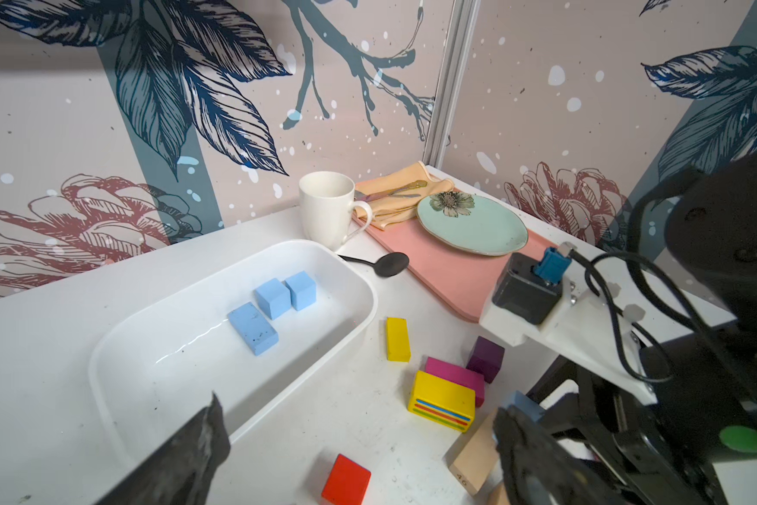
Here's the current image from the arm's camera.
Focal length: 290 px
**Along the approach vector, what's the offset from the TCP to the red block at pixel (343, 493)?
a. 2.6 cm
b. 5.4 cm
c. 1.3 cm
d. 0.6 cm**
b.

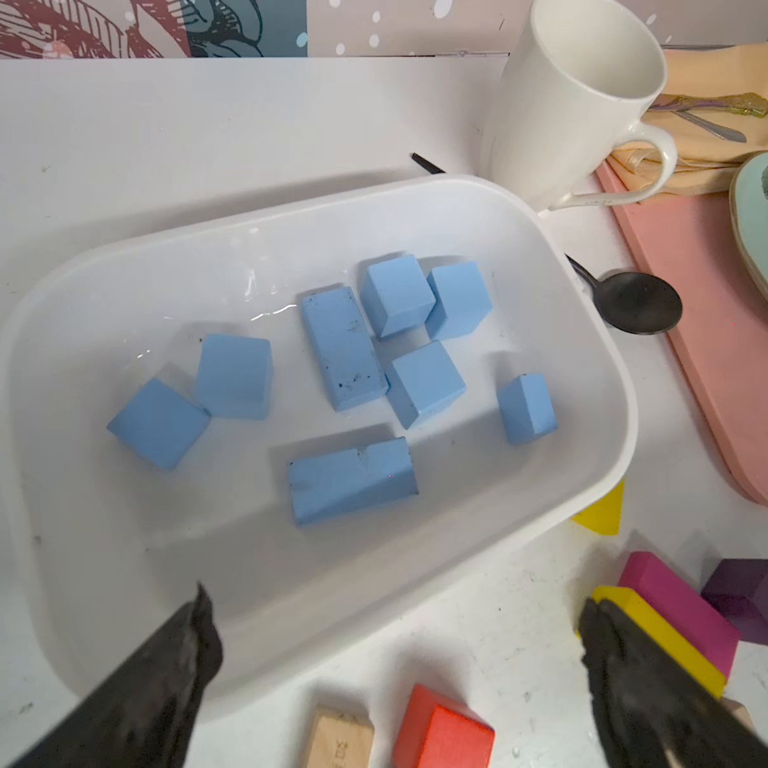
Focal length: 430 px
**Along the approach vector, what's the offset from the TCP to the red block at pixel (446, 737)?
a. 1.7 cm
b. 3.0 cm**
b.

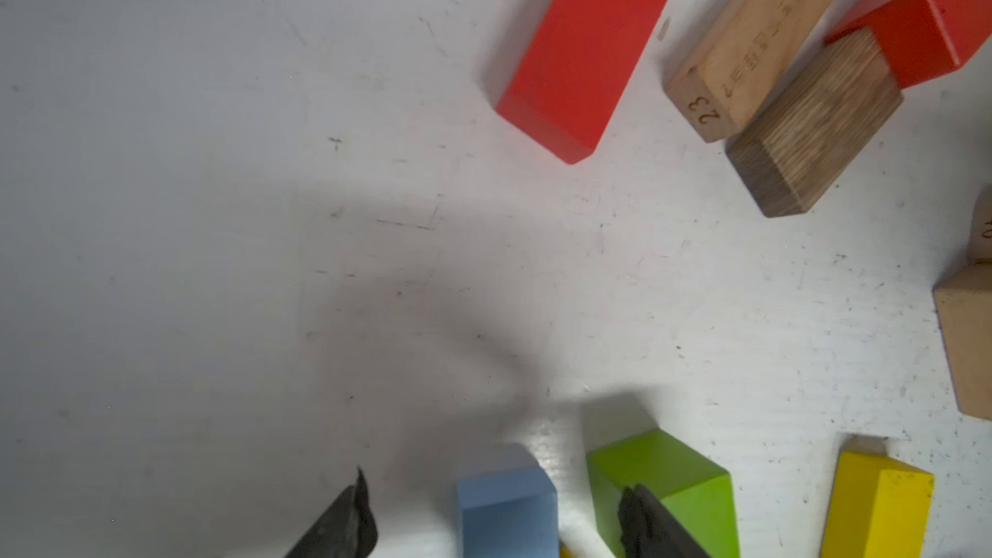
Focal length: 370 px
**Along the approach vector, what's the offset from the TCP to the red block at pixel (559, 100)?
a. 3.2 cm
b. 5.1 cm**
b.

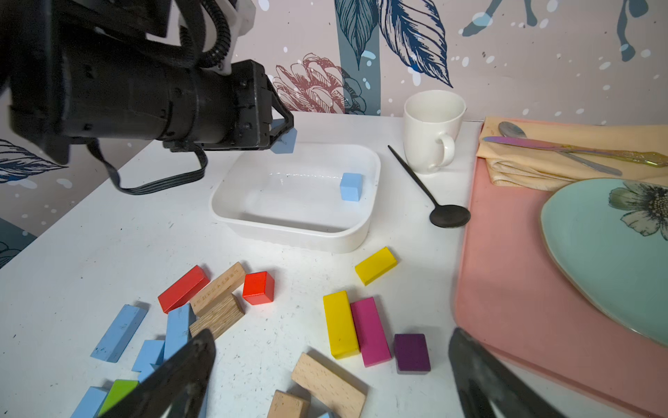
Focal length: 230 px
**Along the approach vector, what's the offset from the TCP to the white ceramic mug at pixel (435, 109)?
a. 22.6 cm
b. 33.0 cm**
b.

